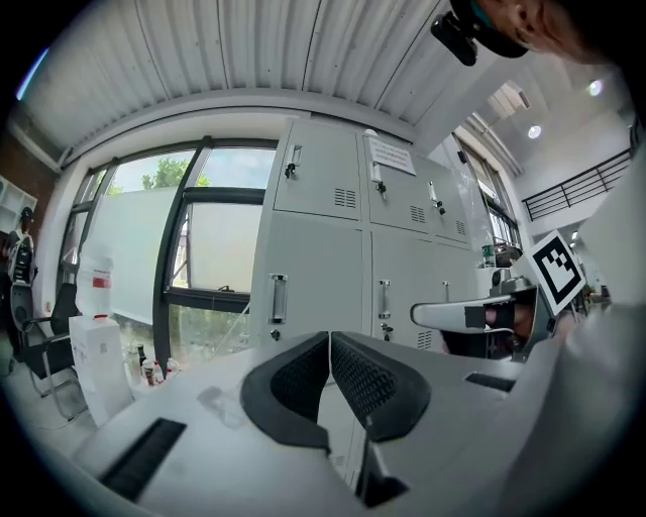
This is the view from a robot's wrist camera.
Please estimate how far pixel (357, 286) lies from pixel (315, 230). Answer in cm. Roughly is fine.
19 centimeters

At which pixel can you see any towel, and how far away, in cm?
can't see any towel

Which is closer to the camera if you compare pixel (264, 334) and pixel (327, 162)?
pixel (264, 334)

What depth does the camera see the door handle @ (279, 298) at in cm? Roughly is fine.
33 centimeters

